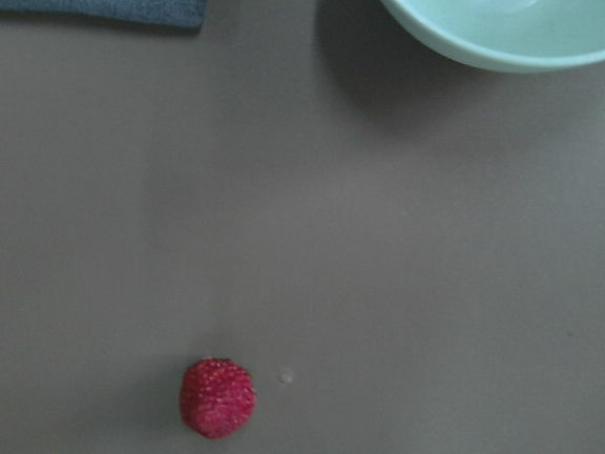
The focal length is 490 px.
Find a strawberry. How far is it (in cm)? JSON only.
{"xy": [217, 398], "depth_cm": 20.1}
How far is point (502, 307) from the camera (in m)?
0.211
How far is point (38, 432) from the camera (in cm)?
22.0
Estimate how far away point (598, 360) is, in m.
0.208
